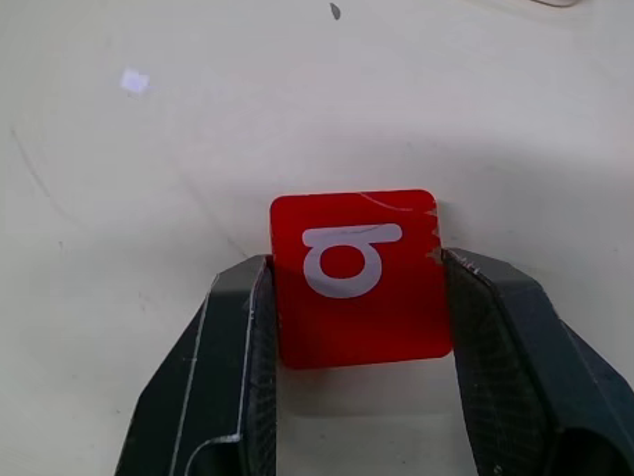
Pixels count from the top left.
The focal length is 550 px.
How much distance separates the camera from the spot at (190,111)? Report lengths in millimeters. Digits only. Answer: 117
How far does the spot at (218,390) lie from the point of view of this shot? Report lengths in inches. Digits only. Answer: 2.5
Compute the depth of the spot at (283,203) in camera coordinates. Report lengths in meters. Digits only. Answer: 0.104
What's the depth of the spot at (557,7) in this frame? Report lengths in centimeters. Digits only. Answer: 13.8
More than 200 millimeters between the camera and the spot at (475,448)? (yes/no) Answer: no
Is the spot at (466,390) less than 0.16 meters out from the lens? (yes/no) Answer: yes
